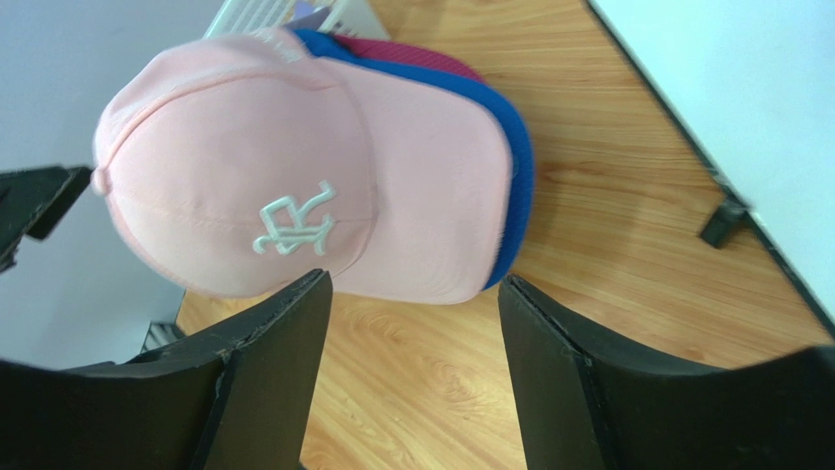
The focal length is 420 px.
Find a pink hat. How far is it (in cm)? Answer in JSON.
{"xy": [294, 164], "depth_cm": 22.3}
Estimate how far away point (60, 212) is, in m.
0.378
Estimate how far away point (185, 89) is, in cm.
21.6
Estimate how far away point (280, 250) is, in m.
0.234
